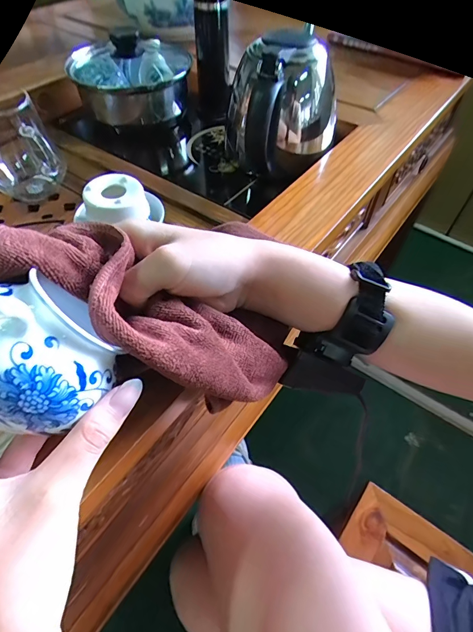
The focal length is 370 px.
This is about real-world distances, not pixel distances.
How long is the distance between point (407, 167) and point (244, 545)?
0.601 metres

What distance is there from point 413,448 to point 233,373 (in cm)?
106.9

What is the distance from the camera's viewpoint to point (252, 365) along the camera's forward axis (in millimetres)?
226

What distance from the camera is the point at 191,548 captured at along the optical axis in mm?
428

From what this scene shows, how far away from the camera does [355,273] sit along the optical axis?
0.248 metres

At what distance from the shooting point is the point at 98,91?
468 mm

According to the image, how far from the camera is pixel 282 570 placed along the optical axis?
277 mm

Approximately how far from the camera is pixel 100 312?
0.552 ft

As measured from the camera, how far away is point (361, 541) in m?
0.491

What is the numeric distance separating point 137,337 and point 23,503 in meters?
0.078

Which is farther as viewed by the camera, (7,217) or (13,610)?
(7,217)

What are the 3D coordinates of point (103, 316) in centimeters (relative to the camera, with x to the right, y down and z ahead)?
(-6.1, 0.0, 16.8)

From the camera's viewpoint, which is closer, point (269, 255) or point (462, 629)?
point (269, 255)

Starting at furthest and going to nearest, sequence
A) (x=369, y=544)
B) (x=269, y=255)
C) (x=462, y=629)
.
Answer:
1. (x=369, y=544)
2. (x=462, y=629)
3. (x=269, y=255)

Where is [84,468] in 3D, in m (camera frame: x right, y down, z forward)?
(-0.064, 0.064, 0.156)

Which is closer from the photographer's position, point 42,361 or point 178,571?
point 42,361

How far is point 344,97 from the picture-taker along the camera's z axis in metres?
0.556

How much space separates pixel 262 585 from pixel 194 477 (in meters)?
0.113

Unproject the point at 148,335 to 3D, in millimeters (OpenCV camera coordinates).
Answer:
(-44, 10, 186)

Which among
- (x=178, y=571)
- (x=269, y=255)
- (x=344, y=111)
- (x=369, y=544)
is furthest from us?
(x=344, y=111)

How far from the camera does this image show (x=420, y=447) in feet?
3.519

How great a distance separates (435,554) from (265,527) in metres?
0.329

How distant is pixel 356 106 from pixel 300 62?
7.36 inches
